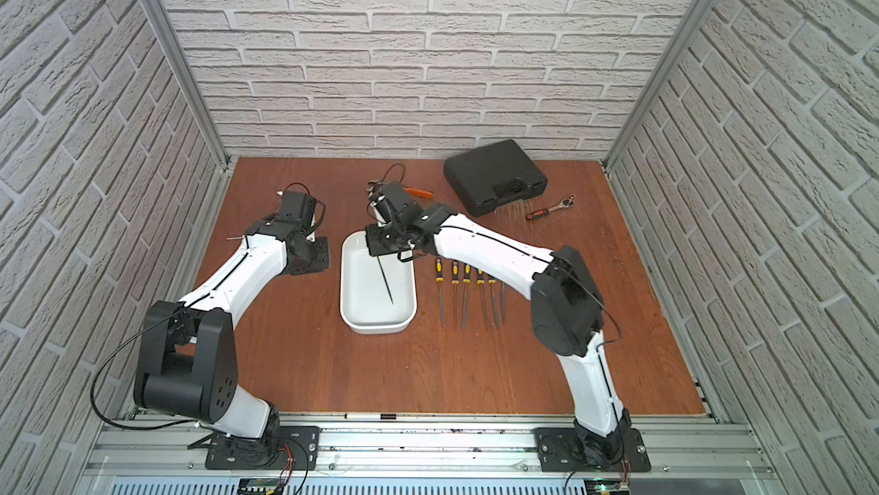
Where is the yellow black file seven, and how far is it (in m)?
(439, 265), 0.993 m
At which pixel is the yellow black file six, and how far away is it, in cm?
(455, 275), 98.3 cm
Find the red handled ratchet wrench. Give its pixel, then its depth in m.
(539, 214), 1.098 m
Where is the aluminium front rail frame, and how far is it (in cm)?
(378, 462), 76.3 cm
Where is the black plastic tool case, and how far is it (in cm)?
(485, 178), 112.7 cm
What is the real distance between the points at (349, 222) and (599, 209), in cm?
69.0
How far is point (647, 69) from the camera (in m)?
1.033
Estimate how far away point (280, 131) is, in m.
1.195
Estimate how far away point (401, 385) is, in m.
0.831
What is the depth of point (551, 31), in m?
0.956
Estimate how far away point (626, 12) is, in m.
0.922
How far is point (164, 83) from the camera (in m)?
0.965
